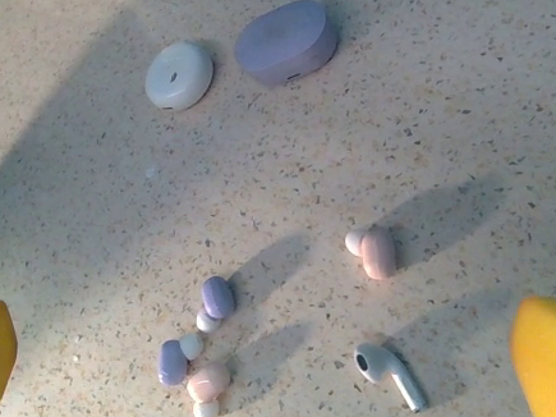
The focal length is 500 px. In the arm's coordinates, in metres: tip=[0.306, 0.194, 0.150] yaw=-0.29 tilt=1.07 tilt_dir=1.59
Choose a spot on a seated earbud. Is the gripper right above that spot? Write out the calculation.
Seated earbud: pixel (377, 363)
Where the gripper would land: (430, 379)
Offset right in the picture ~ -0.018 m
Offset up in the picture ~ 0.006 m
Picture right, in the arm's axes = (cos(yaw), sin(yaw)) = (cos(-0.29), sin(-0.29)) = (0.958, -0.286)
Picture up, in the arm's axes = (-sin(yaw), cos(yaw)) = (0.286, 0.958)
Move = offset right * picture right + offset up * picture up = -0.018 * (0.958, -0.286) + 0.006 * (0.286, 0.958) = (-0.016, 0.011) m
New position = tip + move = (0.306, 0.194) + (-0.016, 0.011) = (0.290, 0.205) m
Distance to move = sqrt((-0.016)**2 + 0.011**2) = 0.019 m
Lined up (within 0.02 m)? 0.019 < 0.02, so yes
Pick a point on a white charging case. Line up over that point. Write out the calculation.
White charging case: pixel (179, 76)
Where the gripper would land: (430, 379)
Offset right in the picture ~ -0.121 m
Offset up in the picture ~ 0.181 m
Picture right, in the arm's axes = (cos(yaw), sin(yaw)) = (cos(-0.29), sin(-0.29)) = (0.958, -0.286)
Picture up, in the arm's axes = (-sin(yaw), cos(yaw)) = (0.286, 0.958)
Move = offset right * picture right + offset up * picture up = -0.121 * (0.958, -0.286) + 0.181 * (0.286, 0.958) = (-0.064, 0.208) m
New position = tip + move = (0.306, 0.194) + (-0.064, 0.208) = (0.242, 0.402) m
Distance to move = sqrt((-0.064)**2 + 0.208**2) = 0.218 m
Lined up to begin with (within 0.02 m)? 0.218 >= 0.02, so no
